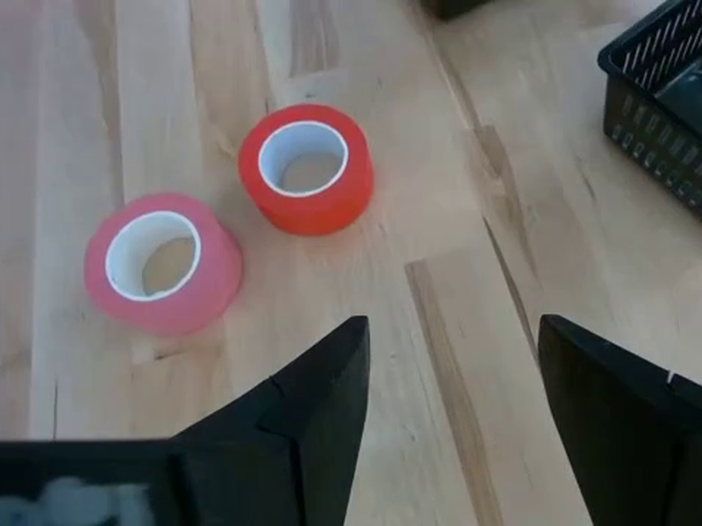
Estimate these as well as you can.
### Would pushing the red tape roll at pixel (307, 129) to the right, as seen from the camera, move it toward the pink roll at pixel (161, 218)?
No.

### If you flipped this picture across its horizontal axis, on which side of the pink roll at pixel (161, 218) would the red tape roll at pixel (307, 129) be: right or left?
Right.

